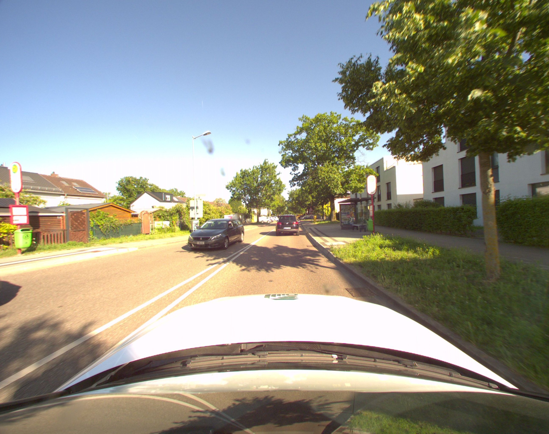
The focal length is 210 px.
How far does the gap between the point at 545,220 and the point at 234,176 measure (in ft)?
146

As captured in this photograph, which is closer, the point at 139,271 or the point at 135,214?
the point at 139,271

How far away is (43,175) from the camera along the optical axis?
28.9 metres

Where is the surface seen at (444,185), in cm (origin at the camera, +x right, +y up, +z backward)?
(1473, 263, -1823)

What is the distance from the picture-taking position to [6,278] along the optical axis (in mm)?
3505

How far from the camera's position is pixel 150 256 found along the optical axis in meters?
8.34

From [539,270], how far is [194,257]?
9294 millimetres

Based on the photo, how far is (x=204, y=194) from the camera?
1768cm

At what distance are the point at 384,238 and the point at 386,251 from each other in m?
2.75

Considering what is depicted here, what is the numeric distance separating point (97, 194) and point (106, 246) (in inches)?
1142

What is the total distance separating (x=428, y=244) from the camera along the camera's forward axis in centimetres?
782

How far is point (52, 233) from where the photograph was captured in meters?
10.5

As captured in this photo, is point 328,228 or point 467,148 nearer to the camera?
point 467,148

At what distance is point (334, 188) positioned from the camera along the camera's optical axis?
26.2 meters

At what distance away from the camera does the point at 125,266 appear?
6504 mm

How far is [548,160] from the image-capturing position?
11.1 m

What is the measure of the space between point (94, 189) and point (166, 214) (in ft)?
74.6

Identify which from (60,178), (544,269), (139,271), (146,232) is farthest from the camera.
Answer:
(60,178)

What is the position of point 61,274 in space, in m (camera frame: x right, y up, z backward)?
(-5.98, -1.61, -5.66)

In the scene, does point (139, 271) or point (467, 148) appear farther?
point (139, 271)

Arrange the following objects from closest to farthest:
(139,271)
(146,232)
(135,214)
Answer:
1. (139,271)
2. (146,232)
3. (135,214)

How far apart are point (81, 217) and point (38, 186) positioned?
23.7 m

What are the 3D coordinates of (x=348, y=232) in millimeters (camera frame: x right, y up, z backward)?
(5031, -1185, -14673)
